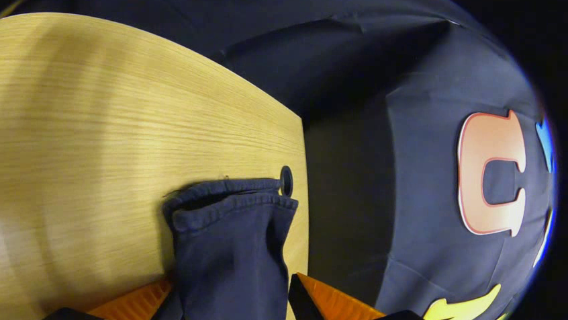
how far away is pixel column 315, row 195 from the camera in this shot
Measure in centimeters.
~46.4 cm

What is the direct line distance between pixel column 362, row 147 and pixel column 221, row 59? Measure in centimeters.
~39.4 cm

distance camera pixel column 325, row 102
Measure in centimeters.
~46.9 cm

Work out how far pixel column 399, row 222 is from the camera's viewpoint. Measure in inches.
~14.3 in

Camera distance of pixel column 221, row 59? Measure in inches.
~18.2 in

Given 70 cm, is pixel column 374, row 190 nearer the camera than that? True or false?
true

